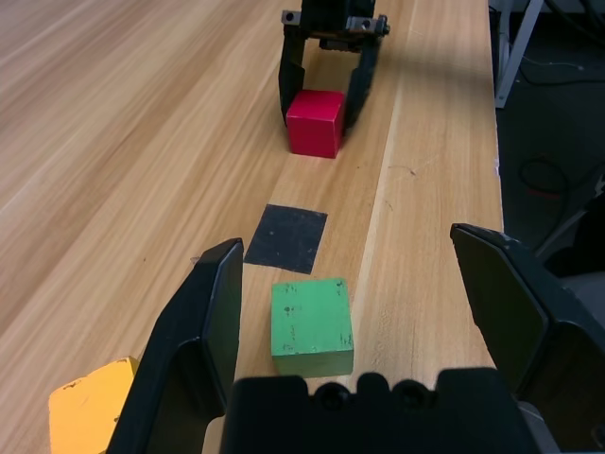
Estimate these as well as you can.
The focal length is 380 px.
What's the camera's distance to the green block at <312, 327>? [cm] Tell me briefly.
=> 19 cm or so.
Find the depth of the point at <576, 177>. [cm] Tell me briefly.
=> 123 cm.
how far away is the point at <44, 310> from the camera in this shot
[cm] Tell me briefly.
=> About 25 cm.
